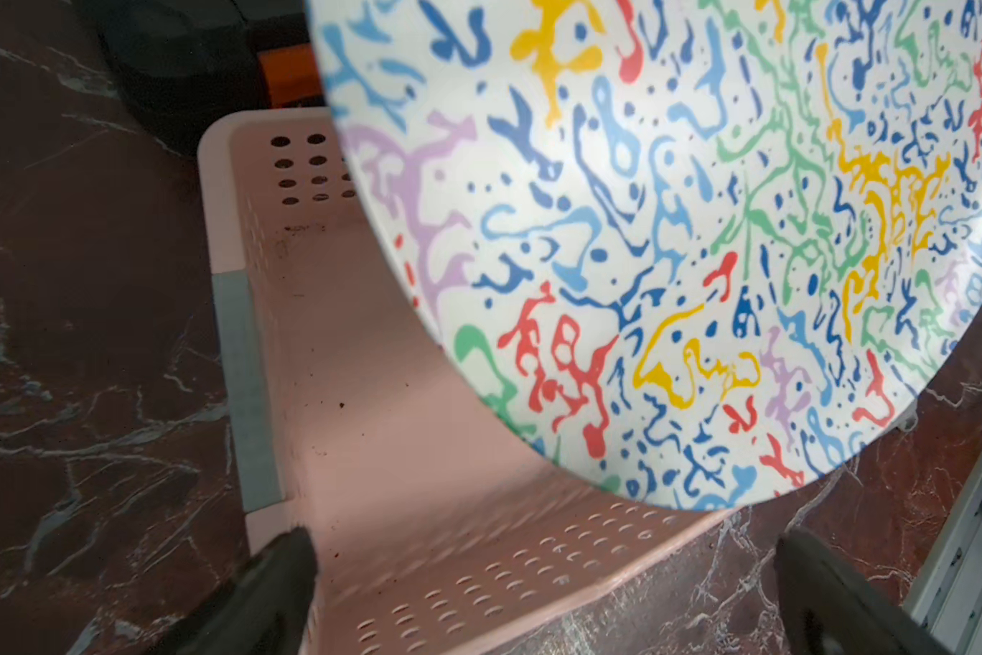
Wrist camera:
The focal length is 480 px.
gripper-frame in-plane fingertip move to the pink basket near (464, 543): Left: 1.6 in; down: 5.6 in
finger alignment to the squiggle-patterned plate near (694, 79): Right: 1.3 in; up: 3.0 in
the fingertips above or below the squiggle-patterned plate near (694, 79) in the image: Below
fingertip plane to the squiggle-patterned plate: 2.1 in
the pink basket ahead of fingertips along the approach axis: 4.1 in
